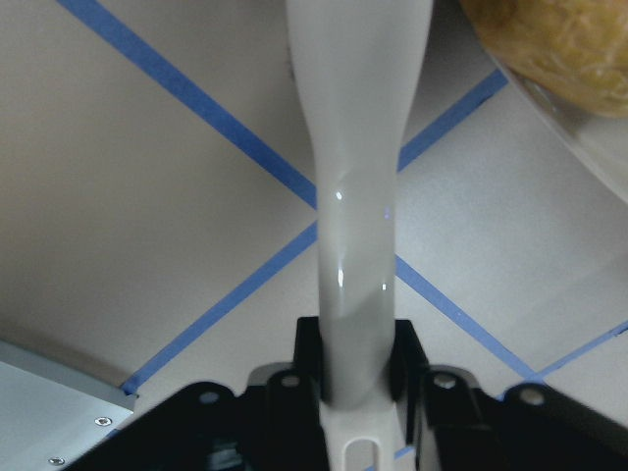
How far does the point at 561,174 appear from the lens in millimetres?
246

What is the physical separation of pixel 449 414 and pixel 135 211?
0.596 ft

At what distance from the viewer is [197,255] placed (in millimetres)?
246

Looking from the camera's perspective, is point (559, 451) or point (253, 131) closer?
point (559, 451)

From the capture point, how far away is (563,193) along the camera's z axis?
25.4 centimetres

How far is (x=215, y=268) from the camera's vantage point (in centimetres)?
25.3

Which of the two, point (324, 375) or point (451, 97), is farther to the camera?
point (451, 97)

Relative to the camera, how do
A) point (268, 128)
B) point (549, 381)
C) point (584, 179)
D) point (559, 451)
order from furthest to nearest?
point (549, 381) → point (584, 179) → point (268, 128) → point (559, 451)

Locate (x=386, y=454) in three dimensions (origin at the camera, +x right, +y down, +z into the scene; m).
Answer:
(0.020, 0.069, 0.143)

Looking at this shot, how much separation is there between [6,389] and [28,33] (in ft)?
0.70

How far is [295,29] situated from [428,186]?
0.14 metres

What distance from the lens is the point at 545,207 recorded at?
10.16 inches

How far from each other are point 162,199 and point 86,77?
6.3 centimetres

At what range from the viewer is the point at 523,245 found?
0.898ft

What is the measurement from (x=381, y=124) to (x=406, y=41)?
22 millimetres

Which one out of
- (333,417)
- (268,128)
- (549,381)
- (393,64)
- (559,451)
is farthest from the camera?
(549,381)

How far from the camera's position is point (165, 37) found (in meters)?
0.18

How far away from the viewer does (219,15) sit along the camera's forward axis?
17.9cm

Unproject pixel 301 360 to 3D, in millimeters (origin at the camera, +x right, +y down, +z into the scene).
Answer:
(-5, 34, 124)

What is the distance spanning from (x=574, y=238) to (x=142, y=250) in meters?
0.25

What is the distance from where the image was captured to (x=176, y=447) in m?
0.09

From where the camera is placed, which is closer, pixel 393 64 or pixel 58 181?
pixel 393 64

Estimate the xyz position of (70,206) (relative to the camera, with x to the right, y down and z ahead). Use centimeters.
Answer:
(-12.0, -1.3, 21.9)
